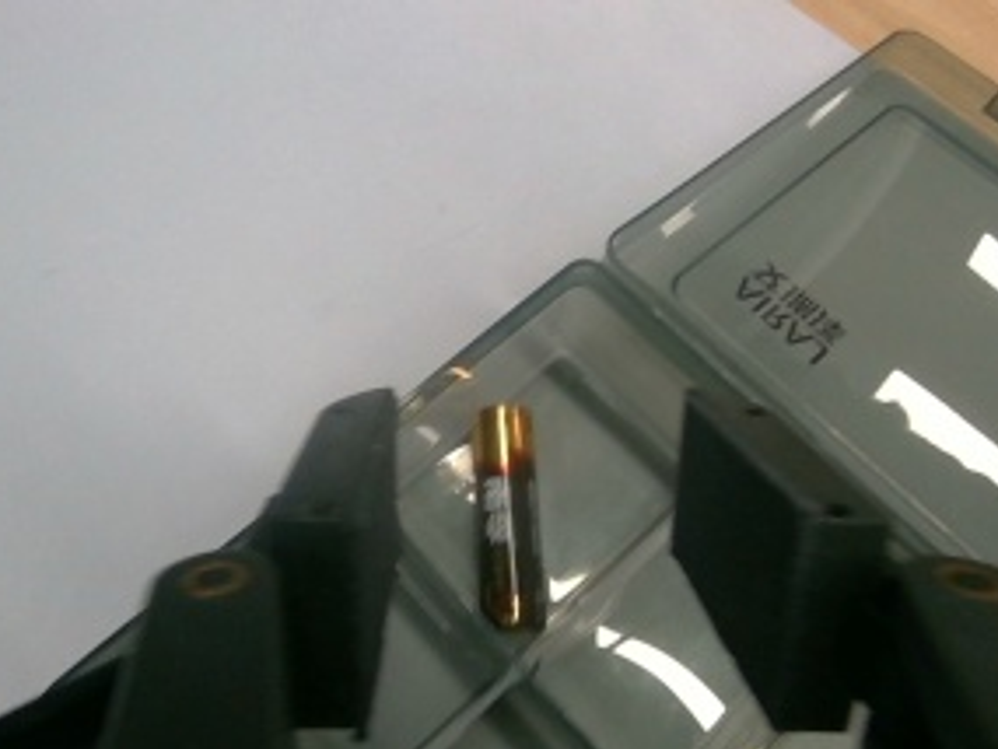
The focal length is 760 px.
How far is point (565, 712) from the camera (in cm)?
16.1
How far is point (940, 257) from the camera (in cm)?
19.8
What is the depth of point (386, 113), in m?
0.218
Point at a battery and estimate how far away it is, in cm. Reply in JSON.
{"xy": [513, 575], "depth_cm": 15.9}
